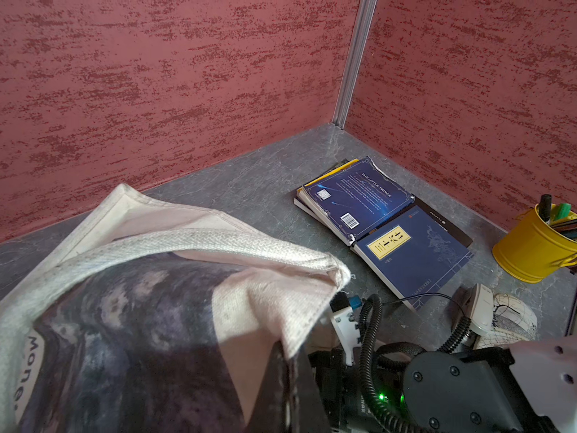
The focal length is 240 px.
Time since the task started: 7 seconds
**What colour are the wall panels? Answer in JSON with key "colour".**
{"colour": "red"}

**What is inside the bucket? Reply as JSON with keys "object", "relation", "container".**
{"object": "pens", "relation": "in", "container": "bucket"}

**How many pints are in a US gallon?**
There are 8 pints in a US gallon.

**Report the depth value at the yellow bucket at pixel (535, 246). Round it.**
Roughly 0.44 m from the viewpoint.

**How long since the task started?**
7 seconds

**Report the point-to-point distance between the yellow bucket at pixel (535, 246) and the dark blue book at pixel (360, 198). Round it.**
Around 0.32 m, point to point.

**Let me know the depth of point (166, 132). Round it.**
About 0.51 m.

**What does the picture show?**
A robot gripper holds a pale fabric bag with a dark print over a grey surface, with books and a small bucket of pens nearby.

